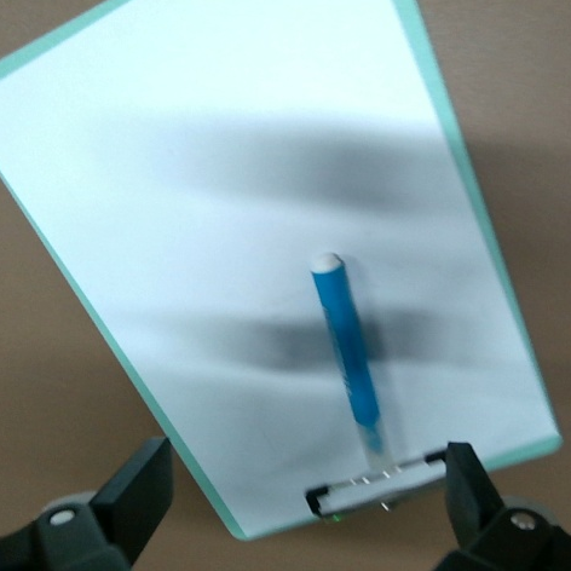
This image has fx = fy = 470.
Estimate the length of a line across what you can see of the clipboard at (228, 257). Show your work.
Physical size ≈ 22.2 cm
Edges: (85, 305), (474, 176)
Size in pixels = √((474 - 85)² + (305 - 176)²) = 410 px
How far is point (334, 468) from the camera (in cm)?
29.0
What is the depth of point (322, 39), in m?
0.21
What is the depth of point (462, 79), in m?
0.21
